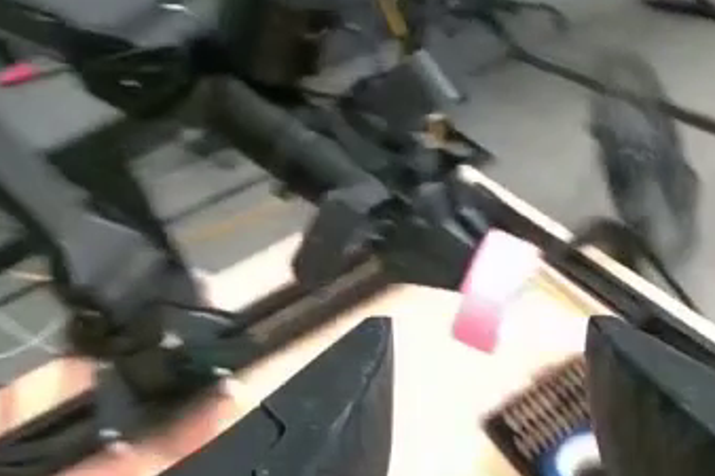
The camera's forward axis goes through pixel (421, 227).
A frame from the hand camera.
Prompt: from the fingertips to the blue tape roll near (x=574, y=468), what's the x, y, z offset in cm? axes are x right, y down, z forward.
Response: (8.1, 14.2, 34.0)

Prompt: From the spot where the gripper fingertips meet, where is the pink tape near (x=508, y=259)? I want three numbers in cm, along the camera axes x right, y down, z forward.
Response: (3.2, 0.1, 28.1)

